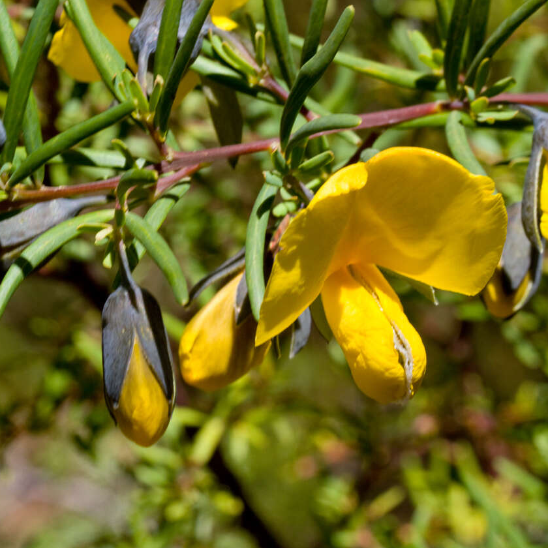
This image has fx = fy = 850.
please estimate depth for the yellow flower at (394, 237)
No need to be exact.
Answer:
About 79 mm.
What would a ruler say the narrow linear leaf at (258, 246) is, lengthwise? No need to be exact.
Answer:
About 13 mm.
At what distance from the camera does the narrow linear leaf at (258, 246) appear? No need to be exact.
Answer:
About 77 mm.
